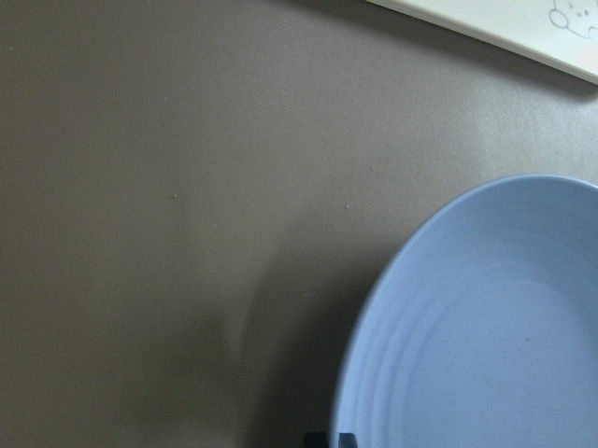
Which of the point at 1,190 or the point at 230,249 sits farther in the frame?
the point at 230,249

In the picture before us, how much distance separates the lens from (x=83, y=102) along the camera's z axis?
15.0cm

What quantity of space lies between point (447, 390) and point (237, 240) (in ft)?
0.373

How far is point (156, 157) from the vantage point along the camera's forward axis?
159mm

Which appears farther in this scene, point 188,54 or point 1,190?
point 188,54

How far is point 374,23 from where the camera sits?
21.2cm

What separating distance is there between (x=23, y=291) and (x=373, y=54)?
0.580 ft

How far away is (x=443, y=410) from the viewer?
190mm

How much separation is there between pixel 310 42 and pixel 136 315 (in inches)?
5.37

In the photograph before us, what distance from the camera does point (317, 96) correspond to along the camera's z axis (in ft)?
0.635

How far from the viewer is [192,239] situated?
6.38 inches

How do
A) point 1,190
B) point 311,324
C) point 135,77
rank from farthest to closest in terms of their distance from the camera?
point 311,324 → point 135,77 → point 1,190

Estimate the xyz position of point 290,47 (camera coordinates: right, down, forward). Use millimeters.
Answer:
(-4, -79, 190)

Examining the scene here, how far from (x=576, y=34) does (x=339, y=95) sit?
198 mm

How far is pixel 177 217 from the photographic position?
0.527 ft

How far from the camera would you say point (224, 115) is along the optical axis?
0.568 feet

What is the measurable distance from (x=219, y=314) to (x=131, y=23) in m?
0.113

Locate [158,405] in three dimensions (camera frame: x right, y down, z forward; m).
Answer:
(-0.049, 0.062, 0.151)

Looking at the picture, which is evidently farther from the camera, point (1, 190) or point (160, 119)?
point (160, 119)

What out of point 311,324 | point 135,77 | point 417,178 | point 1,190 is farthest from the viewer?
point 417,178

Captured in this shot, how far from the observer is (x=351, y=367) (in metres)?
0.161

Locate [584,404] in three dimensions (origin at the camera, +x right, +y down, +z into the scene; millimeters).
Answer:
(147, 92, 223)
